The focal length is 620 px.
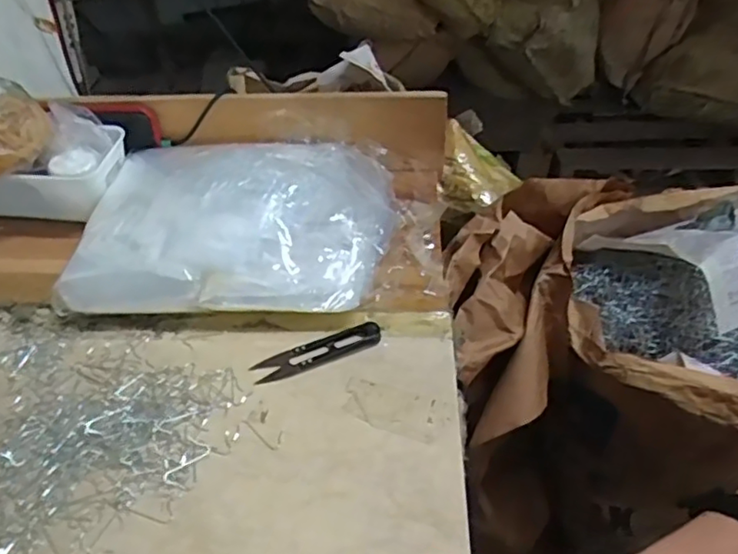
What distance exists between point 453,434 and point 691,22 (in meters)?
1.59

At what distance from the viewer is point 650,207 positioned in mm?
690

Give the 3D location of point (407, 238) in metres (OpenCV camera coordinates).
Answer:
(0.034, -0.035, 0.562)

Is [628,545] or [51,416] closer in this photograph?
[51,416]

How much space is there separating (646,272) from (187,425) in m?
0.46

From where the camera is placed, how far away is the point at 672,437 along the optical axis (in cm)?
58.1

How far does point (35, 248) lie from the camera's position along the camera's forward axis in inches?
22.12

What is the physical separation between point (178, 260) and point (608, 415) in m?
0.44

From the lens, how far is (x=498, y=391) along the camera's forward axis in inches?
23.63

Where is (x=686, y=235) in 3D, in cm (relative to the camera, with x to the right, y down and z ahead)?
(30.8, -4.1, 61.2)

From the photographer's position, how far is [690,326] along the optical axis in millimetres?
598

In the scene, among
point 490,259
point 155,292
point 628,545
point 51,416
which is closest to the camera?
point 51,416

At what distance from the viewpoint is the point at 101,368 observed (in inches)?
18.68

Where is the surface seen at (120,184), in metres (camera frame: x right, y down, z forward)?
(-0.231, -0.086, 0.563)

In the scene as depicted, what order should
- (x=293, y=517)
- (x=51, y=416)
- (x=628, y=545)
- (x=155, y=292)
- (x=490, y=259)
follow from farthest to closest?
(x=628, y=545)
(x=490, y=259)
(x=155, y=292)
(x=51, y=416)
(x=293, y=517)

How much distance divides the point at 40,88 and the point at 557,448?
0.75m

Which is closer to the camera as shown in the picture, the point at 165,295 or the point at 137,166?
the point at 165,295

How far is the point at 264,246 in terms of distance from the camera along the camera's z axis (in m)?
0.49

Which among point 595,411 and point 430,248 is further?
point 595,411

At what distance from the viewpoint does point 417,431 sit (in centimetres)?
43.2

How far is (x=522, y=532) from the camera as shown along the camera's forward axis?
781mm

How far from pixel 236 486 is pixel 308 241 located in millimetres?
194

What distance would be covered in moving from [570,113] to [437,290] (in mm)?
1383
